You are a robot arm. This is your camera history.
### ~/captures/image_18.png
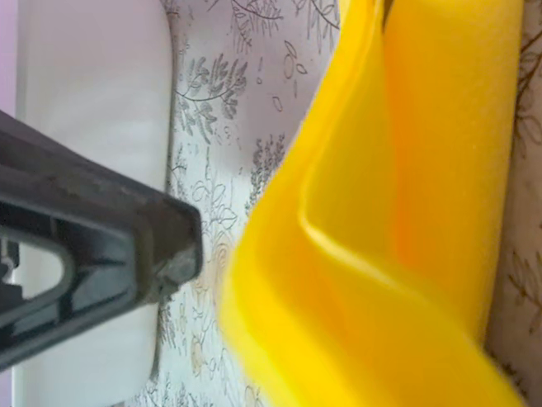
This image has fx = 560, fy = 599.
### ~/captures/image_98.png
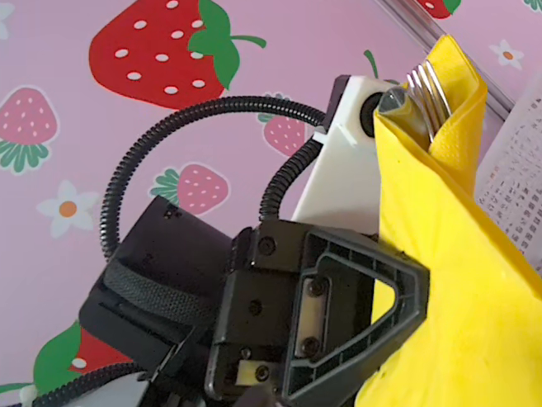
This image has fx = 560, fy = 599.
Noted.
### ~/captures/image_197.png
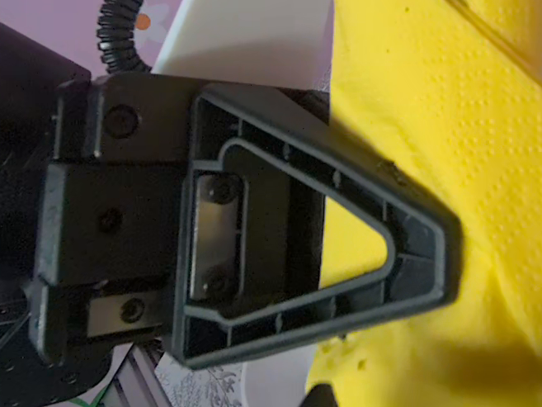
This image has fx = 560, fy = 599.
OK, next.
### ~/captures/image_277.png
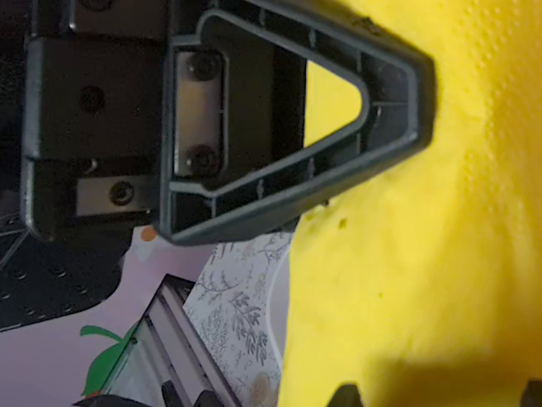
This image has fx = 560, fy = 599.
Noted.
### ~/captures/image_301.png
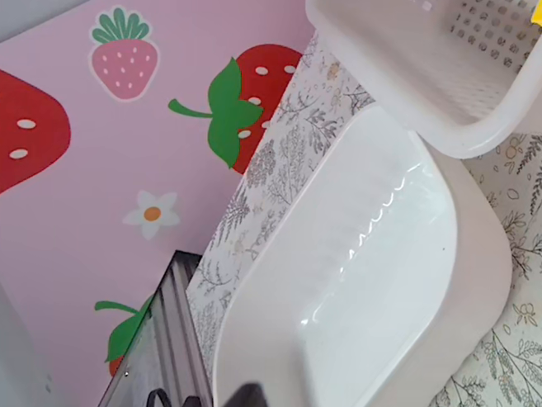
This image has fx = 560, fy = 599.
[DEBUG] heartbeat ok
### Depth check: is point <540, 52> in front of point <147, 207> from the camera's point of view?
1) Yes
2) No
1)

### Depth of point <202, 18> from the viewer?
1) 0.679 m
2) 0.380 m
1)

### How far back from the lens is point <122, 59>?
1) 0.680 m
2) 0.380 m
1)

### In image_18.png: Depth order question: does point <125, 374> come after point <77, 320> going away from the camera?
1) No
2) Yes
2)

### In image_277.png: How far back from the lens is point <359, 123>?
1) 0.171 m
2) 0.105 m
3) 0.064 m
2)

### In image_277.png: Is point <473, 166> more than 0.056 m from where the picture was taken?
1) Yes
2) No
1)

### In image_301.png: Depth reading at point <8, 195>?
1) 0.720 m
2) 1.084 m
1)

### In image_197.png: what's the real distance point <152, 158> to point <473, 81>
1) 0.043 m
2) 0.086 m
2)

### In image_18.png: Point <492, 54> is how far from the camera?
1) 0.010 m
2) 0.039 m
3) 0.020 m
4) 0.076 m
4)

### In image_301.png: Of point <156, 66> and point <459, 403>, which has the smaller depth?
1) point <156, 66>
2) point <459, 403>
2)

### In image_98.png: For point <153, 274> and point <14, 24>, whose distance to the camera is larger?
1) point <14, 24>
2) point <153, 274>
1)

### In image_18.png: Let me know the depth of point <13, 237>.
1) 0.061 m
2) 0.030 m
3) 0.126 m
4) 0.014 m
3)

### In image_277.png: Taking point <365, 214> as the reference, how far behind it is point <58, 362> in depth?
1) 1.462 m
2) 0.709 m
2)

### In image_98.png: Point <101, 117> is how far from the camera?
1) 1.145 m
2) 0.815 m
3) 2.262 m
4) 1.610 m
2)

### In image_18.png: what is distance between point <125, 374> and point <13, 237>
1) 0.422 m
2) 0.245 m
2)

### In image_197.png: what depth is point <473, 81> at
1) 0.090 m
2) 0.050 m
1)

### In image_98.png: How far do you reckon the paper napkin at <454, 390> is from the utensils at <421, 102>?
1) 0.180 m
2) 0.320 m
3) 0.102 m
3)

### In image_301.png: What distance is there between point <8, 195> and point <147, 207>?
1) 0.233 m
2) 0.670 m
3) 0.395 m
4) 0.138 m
4)

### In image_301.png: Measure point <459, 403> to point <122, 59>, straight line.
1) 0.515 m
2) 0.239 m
1)

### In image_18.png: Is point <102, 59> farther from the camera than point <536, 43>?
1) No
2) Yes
2)

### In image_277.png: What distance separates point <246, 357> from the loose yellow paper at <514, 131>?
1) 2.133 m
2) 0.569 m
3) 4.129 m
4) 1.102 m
2)

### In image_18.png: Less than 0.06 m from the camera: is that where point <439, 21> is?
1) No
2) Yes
1)

